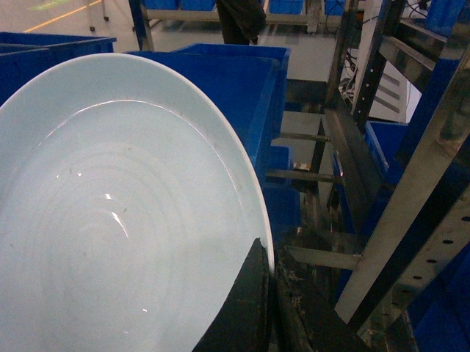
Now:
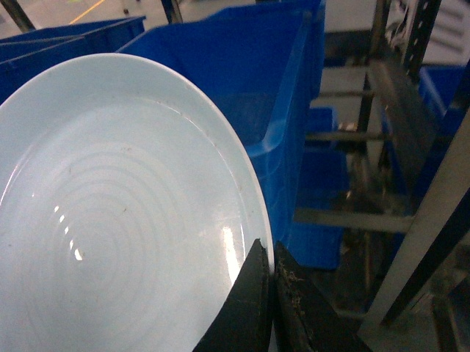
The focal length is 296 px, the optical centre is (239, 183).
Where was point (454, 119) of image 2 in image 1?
[397, 170]
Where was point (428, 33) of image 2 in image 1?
[373, 92]
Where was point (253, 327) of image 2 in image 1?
on the gripper
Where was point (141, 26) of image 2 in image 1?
[110, 47]
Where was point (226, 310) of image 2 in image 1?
on the gripper
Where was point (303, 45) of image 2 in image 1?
[271, 90]
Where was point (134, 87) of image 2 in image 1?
moved
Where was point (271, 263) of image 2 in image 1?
on the gripper
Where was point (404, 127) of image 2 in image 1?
[352, 172]
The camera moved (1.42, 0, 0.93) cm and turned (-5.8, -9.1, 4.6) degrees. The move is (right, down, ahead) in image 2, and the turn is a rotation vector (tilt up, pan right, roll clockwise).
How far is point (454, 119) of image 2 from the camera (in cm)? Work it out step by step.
Match in image 1: (397, 170)
Lens distortion: small
Corrected for the turn = (397, 170) rotated by (5.8, 9.1, -4.6) degrees = (463, 120)
Disparity in x = 463 − 454 = 9 px, too small to triangulate
Depth by eye ≈ 26.8 cm
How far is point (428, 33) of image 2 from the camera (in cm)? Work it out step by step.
Match in image 1: (373, 92)
Lens distortion: small
Corrected for the turn = (373, 92) rotated by (5.8, 9.1, -4.6) degrees = (431, 34)
Disparity in x = 431 − 428 = 3 px, too small to triangulate
Depth by eye ≈ 85.3 cm
